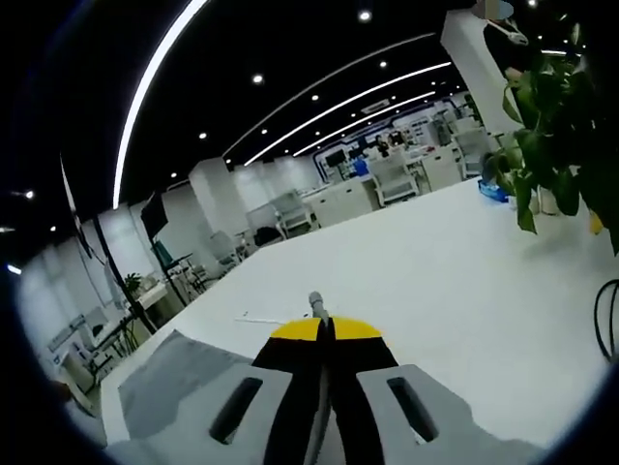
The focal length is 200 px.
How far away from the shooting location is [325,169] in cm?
574.0

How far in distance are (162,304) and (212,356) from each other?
3.000 metres

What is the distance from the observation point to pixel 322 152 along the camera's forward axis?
225.21 inches

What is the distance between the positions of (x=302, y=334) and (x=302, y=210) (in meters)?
2.864

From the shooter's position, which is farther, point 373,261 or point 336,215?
point 336,215

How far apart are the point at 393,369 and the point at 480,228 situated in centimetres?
43.6

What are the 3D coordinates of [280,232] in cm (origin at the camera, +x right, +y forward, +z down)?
(-53.4, 270.6, 10.2)

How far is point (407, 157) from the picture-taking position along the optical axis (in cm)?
234.0

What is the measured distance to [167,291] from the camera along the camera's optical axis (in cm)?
169.6

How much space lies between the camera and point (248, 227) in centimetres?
448.2

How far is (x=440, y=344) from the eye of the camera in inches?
7.15

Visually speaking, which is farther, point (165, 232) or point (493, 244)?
point (165, 232)

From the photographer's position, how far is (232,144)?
424.6 centimetres

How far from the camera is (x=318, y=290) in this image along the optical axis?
45.3cm

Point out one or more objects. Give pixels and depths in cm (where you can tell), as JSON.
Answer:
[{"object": "dark ceiling", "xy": [290, 58], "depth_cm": 239.4}, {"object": "leafy green plant", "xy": [545, 107]}]

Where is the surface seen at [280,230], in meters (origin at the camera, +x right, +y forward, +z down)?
(-0.518, 2.692, 0.063)

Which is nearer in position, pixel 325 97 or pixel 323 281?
pixel 323 281

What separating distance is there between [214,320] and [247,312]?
13.4 cm
